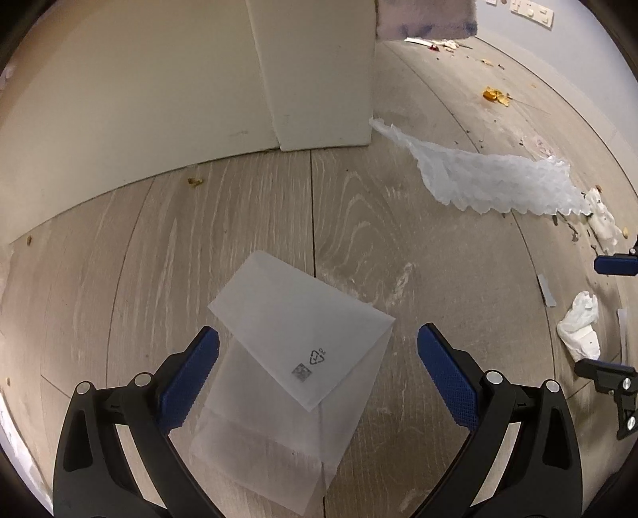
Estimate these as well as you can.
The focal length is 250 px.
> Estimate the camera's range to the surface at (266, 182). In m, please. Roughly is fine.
0.19
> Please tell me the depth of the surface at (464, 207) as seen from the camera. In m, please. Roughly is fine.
0.16
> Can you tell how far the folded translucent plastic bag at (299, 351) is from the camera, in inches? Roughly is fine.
5
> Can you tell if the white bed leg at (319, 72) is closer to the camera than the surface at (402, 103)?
yes
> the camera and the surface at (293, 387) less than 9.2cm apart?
no
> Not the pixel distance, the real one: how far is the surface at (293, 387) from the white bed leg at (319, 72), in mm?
199
